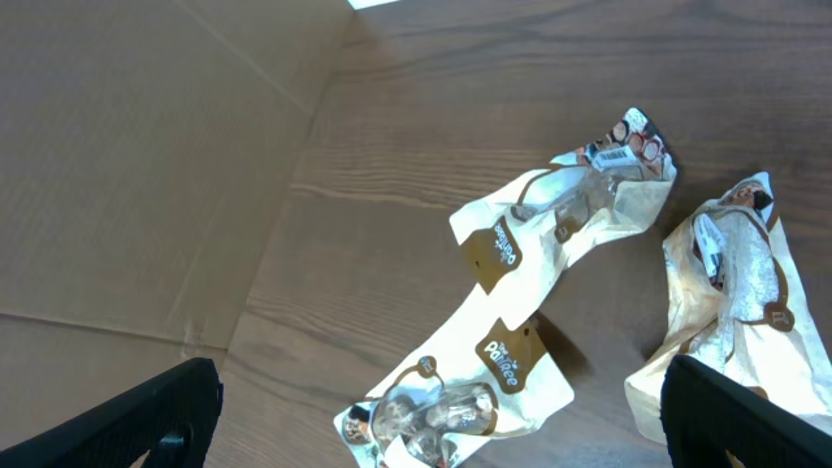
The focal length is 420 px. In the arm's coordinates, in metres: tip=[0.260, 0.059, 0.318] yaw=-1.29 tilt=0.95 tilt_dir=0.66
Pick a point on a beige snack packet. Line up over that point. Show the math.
Beige snack packet: at (581, 202)
Spot straight below the gripper: (591, 404)
Error right in the image ≈ 0.020 m (measured parallel to the ground, though from here the point appears left of the landing spot)
Error up in the image ≈ 0.177 m
Image right, in the arm's axes = (cos(yaw), sin(yaw)) = (cos(-1.29), sin(-1.29)) = (0.277, -0.961)
Image up, in the arm's axes = (-sin(yaw), cos(yaw)) = (0.961, 0.277)
Move = error right * image right + error up * image up = 0.020 * (0.277, -0.961) + 0.177 * (0.961, 0.277) = (0.176, 0.030) m
New position = tip + move = (0.260, 0.059) + (0.176, 0.030) = (0.436, 0.089) m
Length of the move = sqrt(0.176^2 + 0.030^2) = 0.179 m
Lined up before moving (within 0.02 m)? 0.179 >= 0.02, so no
